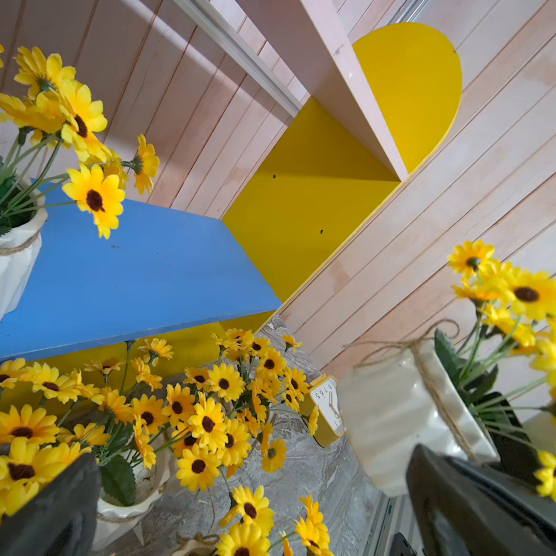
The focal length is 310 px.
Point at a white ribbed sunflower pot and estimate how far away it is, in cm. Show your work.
Pixel: (401, 406)
Edges: (352, 447), (461, 398)
Size in pixels = √((461 - 352)² + (447 - 398)²) = 120 px
Actual size ≈ 8.7 cm
Distance from the camera = focal length · actual size / size in pixels = 310 · 8.7 / 120 = 22.5 cm
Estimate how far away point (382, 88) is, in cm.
43.6
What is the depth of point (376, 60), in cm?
44.0
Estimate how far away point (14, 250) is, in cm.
18.0
